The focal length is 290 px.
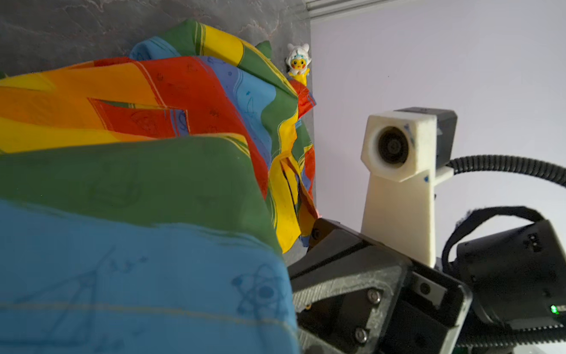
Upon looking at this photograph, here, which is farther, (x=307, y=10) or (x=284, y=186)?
(x=307, y=10)

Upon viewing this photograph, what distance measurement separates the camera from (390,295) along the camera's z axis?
142 mm

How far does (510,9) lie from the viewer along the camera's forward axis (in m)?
0.65

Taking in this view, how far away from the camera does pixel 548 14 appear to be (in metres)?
0.63

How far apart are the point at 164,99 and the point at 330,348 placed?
0.626 feet

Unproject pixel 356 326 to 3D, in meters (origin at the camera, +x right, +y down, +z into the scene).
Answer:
(0.039, 0.073, 0.144)

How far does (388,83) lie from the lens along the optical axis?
0.75 meters

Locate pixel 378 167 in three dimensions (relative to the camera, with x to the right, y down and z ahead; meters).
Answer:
(0.055, -0.004, 0.165)

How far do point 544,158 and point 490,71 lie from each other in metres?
0.22

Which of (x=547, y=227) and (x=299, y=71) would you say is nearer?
(x=547, y=227)

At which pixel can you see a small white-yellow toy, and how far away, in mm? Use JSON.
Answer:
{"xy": [297, 62], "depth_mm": 565}

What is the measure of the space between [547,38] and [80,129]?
86.3 centimetres

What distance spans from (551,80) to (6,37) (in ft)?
2.87

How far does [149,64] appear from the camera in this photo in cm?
21.9

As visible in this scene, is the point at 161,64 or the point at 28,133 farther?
the point at 161,64

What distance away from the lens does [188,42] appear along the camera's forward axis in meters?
0.27

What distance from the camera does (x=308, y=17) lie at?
2.457 feet

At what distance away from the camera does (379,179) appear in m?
0.17
